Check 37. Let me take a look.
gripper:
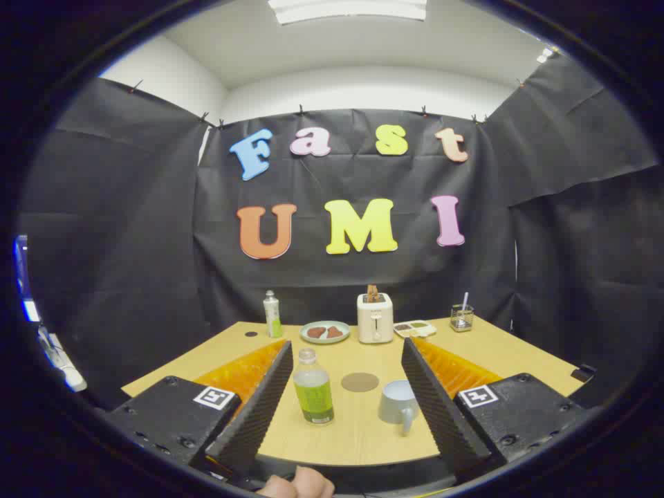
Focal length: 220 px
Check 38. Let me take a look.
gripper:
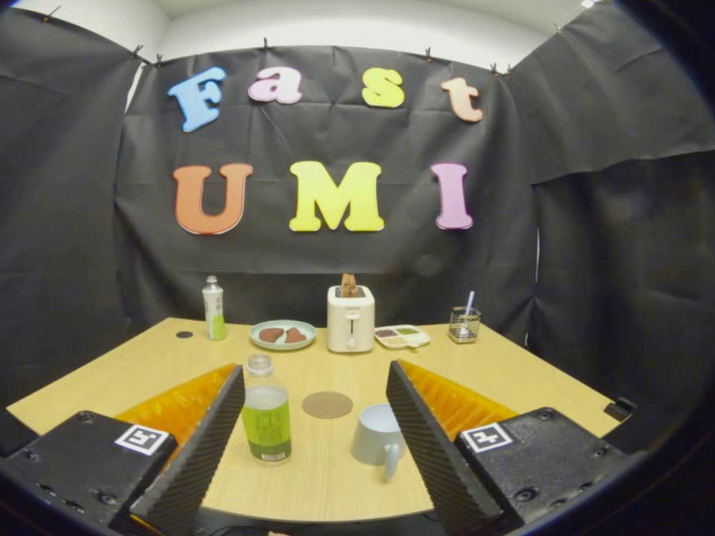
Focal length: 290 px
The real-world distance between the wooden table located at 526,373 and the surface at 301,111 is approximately 128.5cm.
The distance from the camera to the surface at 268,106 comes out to 97.8cm.
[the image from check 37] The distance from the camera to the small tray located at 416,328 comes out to 79.5cm.
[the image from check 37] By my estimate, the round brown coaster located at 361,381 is 46.6cm from the camera.
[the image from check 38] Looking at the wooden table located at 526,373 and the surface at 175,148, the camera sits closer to the wooden table located at 526,373.
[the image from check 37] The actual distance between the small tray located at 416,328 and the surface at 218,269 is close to 100.2cm.
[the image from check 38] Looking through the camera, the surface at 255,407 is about 28.2cm away.
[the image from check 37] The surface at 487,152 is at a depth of 103.1cm.
